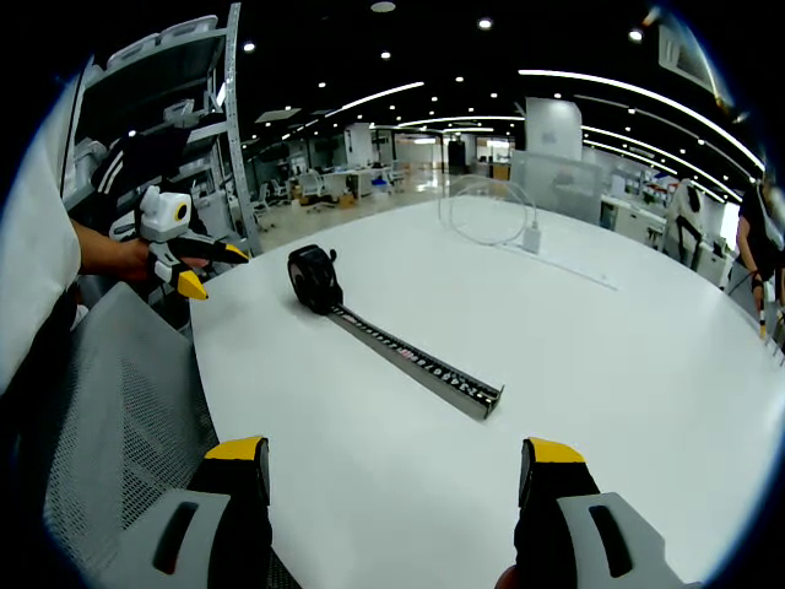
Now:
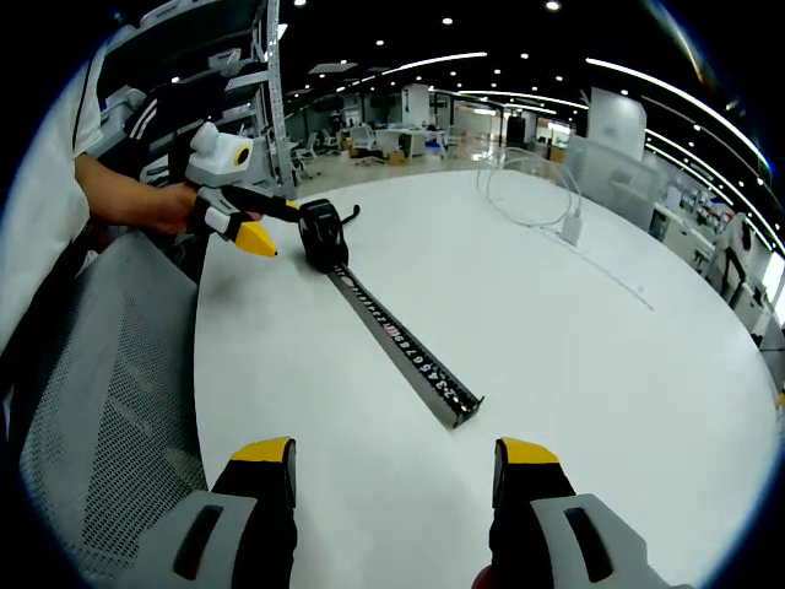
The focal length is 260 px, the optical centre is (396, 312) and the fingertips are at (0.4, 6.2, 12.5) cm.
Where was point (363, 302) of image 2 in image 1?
[370, 334]
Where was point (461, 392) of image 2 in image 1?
[482, 389]
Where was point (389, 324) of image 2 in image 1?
[401, 348]
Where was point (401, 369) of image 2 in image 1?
[424, 384]
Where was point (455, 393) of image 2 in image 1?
[478, 390]
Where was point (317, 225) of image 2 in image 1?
[312, 269]
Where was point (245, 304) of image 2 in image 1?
[251, 351]
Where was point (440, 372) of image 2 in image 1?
[460, 377]
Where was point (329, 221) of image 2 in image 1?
[323, 264]
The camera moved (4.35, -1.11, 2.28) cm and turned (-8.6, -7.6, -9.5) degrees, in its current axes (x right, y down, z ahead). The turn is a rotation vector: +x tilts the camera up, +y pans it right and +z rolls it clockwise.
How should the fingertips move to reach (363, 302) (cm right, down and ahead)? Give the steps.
In image 1: (370, 334)
Lens distortion: small
With the camera's turn undone = (370, 334) rotated by (8.6, 7.6, 9.5) degrees = (404, 293)
Parallax in x = 404 - 363 = 41 px
Pixels from centre = 404 - 396 = 8 px
Depth = (focal length * move right - pixels from centre * move ahead) / parallax = (260 * 4.35 - 8 * 2.28) / 41 = (1131 - 18.24) / 41 = 1112.76 / 41 = 27.1 cm
Right of the camera = (x - centre x) * depth / focal length = (363 - 396) * 27.1 / 260 = -3.4 cm
Down from the camera = (y - centre y) * depth / focal length = (302 - 312) * 27.1 / 260 = -1.0 cm
From the fingertips = (right, down, depth) - fingertips = (-3.4, -1.0, 27.1) - (0.4, 6.2, 12.5) = (-3.8, -7.2, 14.6) cm
Between the fingers? no
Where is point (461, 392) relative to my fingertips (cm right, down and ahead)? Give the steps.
In image 1: (482, 389)
Lens distortion: small
With the camera's turn undone = (482, 389) rotated by (8.6, 7.6, 9.5) degrees = (507, 367)
Parallax in x = 507 - 461 = 46 px
Pixels from centre = 507 - 396 = 111 px
Depth = (focal length * move right - pixels from centre * move ahead) / parallax = (260 * 4.35 - 111 * 2.28) / 46 = (1131 - 253.08) / 46 = 877.92 / 46 = 19.1 cm
Right of the camera ≈ 5.0 cm
Down from the camera ≈ 6.3 cm
From the fingertips = (right, down, depth) - fingertips = (5.0, 6.3, 19.1) - (0.4, 6.2, 12.5) = (4.6, 0.1, 6.6) cm
Between the fingers? no
